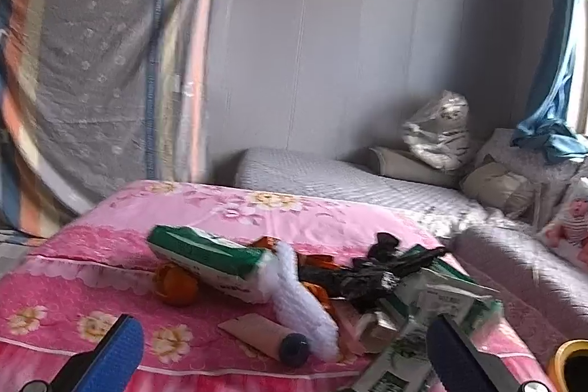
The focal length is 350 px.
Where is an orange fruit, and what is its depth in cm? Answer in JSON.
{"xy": [175, 286], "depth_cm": 37.3}
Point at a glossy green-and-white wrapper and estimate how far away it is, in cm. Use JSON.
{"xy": [207, 257], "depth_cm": 37.0}
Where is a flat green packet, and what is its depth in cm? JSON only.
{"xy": [392, 384], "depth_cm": 25.6}
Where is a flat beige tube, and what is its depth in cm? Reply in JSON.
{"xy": [264, 335], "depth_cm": 32.0}
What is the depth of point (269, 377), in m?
0.286
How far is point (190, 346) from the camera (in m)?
0.309
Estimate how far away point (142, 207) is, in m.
0.634
